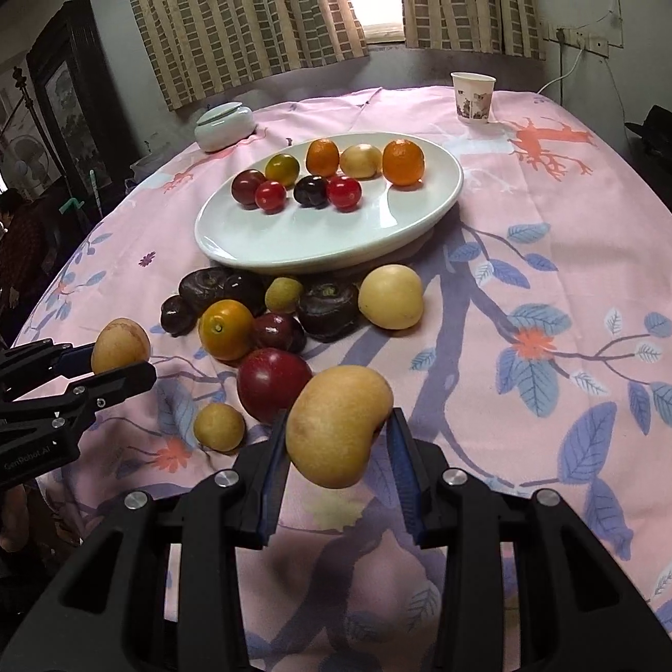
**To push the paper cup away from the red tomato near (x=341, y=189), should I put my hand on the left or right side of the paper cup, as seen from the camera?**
Left.

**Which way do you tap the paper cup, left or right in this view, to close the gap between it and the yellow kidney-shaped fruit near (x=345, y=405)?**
Left.

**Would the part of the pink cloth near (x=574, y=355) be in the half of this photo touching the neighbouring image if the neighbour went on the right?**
Yes.

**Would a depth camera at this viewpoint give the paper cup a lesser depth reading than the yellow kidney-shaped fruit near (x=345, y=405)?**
No.

